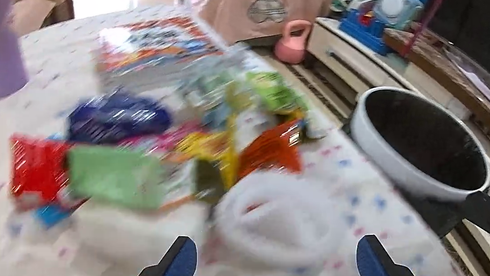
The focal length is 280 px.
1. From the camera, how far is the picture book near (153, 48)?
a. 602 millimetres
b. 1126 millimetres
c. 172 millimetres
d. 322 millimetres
d.
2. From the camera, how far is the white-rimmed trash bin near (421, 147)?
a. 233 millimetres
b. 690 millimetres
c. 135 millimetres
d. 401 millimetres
d.
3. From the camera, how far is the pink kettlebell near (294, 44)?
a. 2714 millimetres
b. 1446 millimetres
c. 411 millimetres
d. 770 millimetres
b.
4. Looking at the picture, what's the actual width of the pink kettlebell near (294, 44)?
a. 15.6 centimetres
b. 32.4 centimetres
a.
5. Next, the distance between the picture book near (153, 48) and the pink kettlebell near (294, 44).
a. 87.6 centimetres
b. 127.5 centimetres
b.
